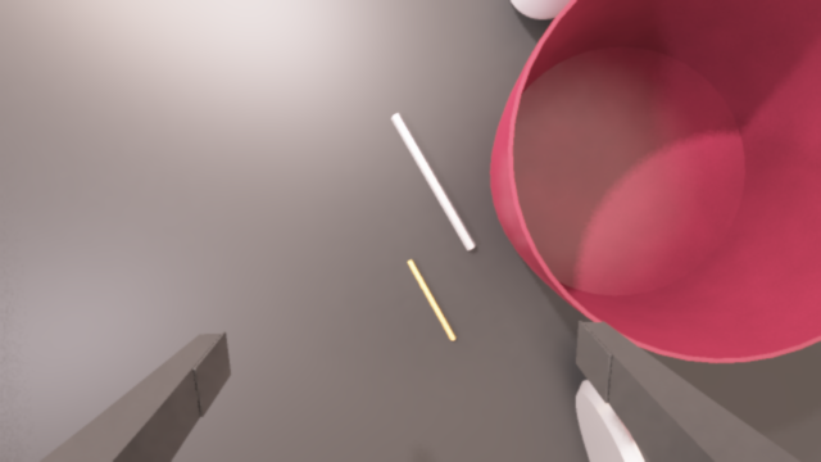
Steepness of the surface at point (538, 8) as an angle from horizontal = 83 degrees
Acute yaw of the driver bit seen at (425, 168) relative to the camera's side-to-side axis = 60 degrees
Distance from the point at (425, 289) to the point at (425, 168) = 5.9 centimetres
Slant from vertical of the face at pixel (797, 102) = 4 degrees
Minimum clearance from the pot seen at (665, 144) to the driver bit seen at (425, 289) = 4.6 centimetres
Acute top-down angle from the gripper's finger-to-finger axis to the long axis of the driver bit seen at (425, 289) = 62 degrees
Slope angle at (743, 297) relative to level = 86 degrees
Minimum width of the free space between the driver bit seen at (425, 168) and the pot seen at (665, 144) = 1.5 centimetres
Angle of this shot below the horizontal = 87 degrees
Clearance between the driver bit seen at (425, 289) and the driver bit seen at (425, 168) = 2.6 centimetres
